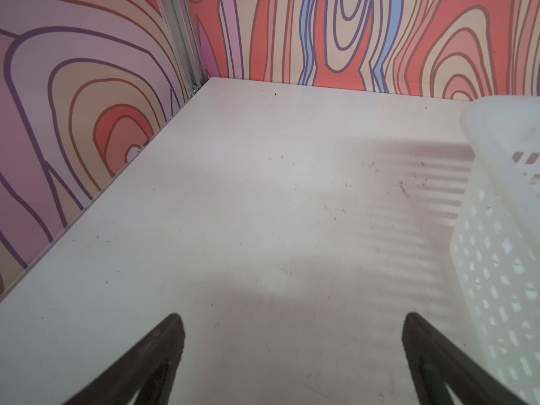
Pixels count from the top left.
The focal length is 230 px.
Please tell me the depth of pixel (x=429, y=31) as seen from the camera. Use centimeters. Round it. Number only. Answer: 32
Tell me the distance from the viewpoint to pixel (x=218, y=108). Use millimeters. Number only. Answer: 353
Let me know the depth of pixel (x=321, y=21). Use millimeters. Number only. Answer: 350
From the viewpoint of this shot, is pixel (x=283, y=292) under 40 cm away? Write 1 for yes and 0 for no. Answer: 1
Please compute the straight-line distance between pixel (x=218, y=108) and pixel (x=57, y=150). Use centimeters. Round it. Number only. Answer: 19
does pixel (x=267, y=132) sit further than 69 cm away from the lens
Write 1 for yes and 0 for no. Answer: 0
